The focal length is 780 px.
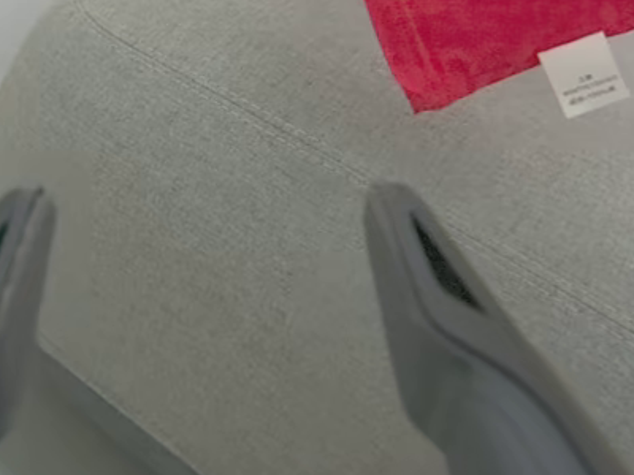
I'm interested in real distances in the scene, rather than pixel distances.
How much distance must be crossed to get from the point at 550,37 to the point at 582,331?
0.408 ft

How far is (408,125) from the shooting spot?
0.383 m

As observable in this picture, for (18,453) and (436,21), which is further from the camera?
(18,453)

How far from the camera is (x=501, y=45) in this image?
332 millimetres

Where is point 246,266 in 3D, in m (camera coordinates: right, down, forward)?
(-0.035, 0.014, 0.384)

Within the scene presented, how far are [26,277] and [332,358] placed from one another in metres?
0.298

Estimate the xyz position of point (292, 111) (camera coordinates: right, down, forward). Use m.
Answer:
(-0.012, -0.063, 0.382)

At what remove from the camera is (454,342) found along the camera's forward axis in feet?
0.270

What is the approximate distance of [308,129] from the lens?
0.379 meters

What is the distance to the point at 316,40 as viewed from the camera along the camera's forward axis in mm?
409

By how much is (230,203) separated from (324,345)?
0.081 meters

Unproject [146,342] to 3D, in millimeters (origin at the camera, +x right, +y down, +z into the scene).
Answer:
(-96, 60, 434)

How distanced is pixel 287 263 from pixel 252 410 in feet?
0.291

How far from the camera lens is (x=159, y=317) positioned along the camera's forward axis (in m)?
0.420

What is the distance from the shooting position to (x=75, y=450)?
1.861ft

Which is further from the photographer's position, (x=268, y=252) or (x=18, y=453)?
(x=18, y=453)

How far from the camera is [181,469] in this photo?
48.4 centimetres

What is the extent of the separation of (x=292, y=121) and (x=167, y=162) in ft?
0.221

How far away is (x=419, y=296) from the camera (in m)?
0.088

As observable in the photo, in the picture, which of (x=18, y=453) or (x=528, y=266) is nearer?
(x=528, y=266)

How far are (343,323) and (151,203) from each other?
11.5 centimetres
